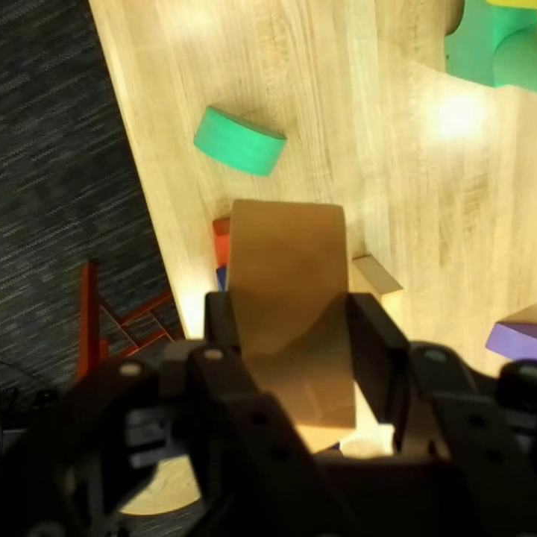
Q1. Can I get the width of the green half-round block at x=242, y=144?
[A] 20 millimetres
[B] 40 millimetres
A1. [B] 40 millimetres

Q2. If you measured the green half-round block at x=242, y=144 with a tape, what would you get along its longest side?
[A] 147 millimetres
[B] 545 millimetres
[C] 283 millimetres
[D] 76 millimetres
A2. [D] 76 millimetres

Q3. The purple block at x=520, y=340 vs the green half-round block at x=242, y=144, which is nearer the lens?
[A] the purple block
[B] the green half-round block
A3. [B] the green half-round block

